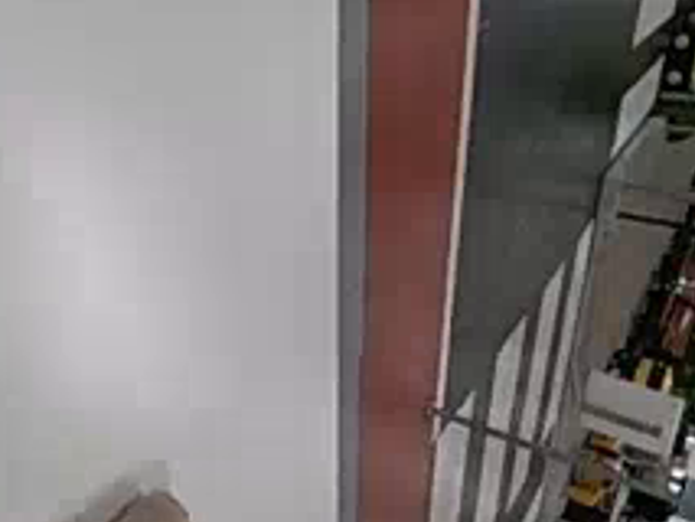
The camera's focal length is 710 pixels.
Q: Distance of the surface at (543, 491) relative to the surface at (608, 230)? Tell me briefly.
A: About 9.3 ft apart.
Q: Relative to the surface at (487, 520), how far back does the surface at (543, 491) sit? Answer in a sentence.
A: It's 6.7 ft deeper.
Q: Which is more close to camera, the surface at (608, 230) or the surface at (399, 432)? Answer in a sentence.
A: That's the surface at (399, 432).
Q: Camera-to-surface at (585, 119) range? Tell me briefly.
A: Approximately 17.3 ft.
